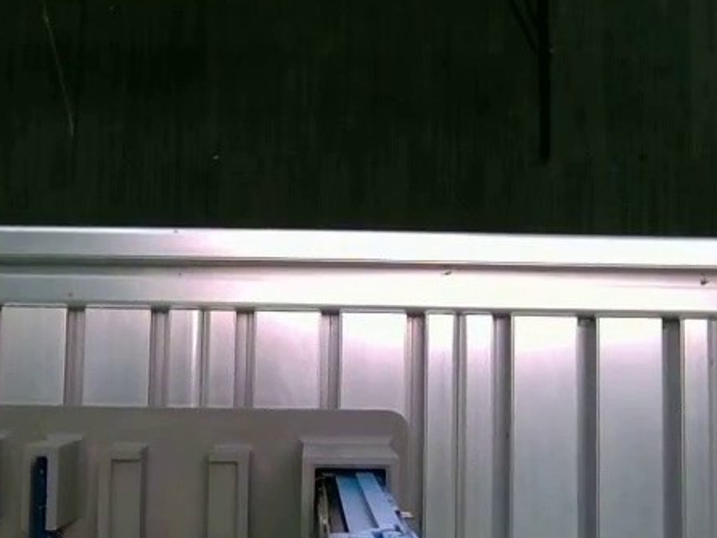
Work out how far the disk at (362, 522) is from the camera's viewpoint. Round it.
Answer:
About 0.18 m
the depth at the grey holder at (171, 458)? Round it.
Answer:
About 0.27 m
Taking the surface at (213, 342) as the closer one, how much farther is the surface at (388, 69)? Round it.
Answer:
About 0.84 m
Depth reading at the surface at (417, 230)? Round it.
Answer:
About 1.10 m
